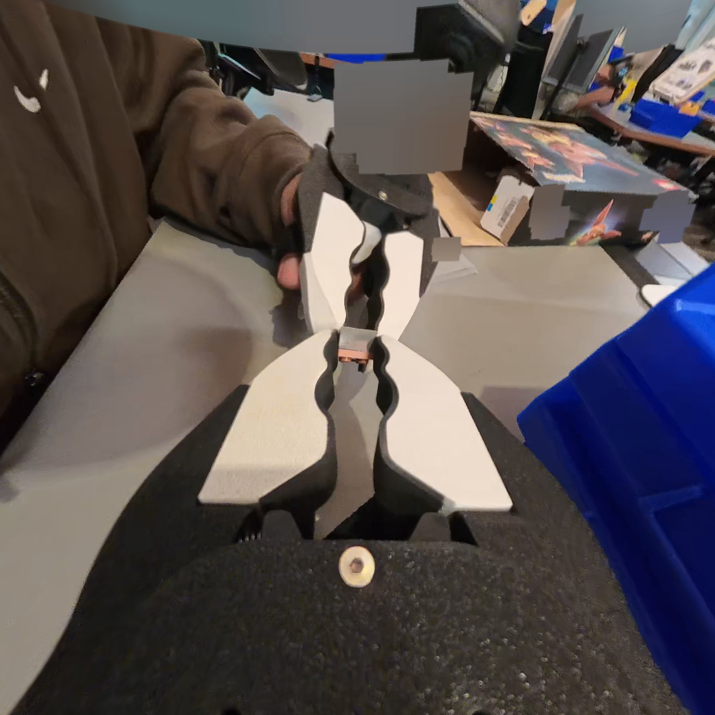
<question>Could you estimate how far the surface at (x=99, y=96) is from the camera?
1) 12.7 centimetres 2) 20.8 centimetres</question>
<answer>2)</answer>
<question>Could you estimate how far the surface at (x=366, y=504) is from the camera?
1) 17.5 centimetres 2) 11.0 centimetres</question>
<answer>1)</answer>
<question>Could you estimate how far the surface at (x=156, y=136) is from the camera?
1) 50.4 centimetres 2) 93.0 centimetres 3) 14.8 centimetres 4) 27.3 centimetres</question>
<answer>4)</answer>
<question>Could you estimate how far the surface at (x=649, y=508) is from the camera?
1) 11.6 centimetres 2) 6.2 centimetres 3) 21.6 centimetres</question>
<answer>1)</answer>
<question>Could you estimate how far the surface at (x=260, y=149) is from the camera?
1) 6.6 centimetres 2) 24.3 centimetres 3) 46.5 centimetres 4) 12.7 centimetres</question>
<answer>2)</answer>
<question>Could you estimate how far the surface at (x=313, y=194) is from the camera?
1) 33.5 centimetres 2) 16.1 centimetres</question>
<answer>2)</answer>
